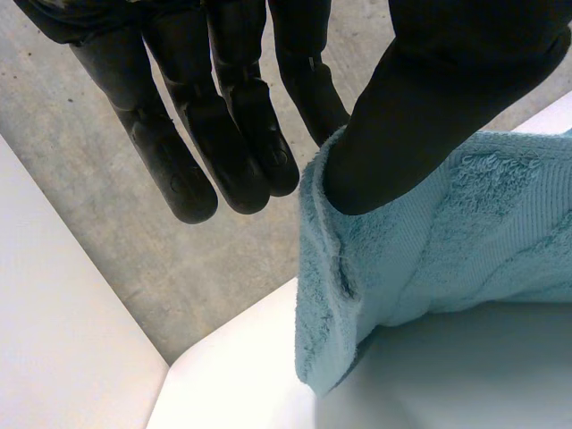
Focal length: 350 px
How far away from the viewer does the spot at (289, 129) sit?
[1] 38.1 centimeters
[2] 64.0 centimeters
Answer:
[2] 64.0 centimeters
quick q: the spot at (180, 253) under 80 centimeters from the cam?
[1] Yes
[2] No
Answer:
[1] Yes
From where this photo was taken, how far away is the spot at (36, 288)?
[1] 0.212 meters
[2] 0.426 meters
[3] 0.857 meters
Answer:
[2] 0.426 meters
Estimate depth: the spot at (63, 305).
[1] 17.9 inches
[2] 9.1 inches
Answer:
[1] 17.9 inches
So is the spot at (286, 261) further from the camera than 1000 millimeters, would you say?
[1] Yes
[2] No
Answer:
[2] No
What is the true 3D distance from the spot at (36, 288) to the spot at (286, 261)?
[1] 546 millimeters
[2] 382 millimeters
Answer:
[2] 382 millimeters
